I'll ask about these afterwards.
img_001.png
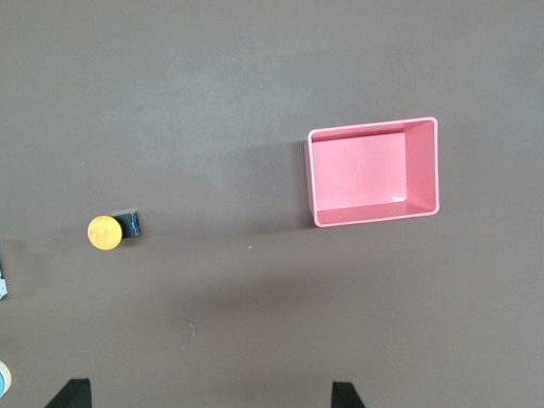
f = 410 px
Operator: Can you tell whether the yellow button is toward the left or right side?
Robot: Left
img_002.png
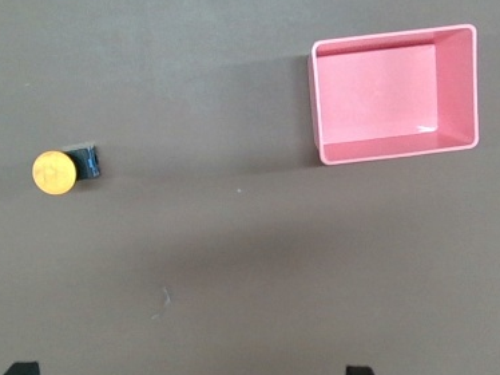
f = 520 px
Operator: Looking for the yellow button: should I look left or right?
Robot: Left
